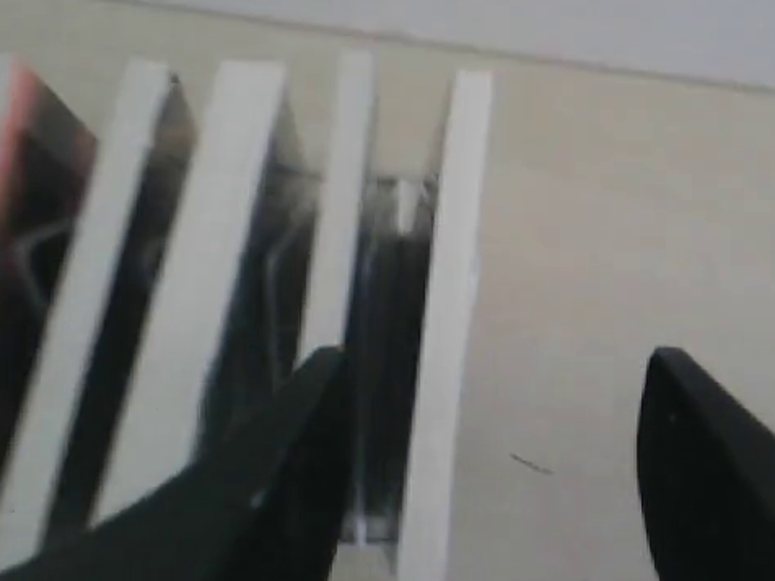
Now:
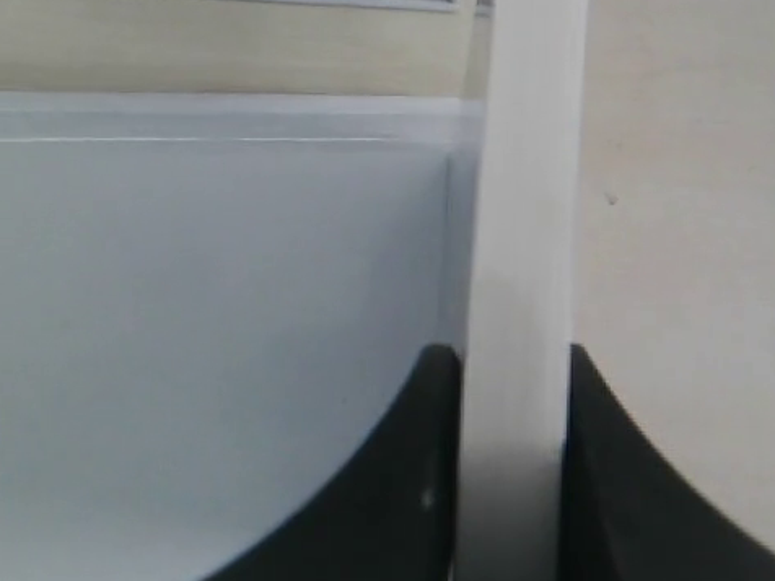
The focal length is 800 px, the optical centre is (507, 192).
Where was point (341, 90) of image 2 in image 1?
out of view
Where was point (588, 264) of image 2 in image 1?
out of view
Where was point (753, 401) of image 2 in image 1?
out of view
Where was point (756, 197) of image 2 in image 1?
out of view
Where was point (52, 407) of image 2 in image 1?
out of view
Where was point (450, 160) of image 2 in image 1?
out of view
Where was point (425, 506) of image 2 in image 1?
on the gripper
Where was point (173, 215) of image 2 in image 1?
out of view
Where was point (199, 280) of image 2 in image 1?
out of view
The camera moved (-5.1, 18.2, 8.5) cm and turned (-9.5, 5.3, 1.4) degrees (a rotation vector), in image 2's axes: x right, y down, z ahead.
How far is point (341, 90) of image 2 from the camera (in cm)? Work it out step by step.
Same point in image 1: out of view, so can't triangulate
Depth ≈ 30.7 cm
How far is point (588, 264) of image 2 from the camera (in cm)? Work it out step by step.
Same point in image 1: out of view, so can't triangulate
Depth ≈ 31.1 cm
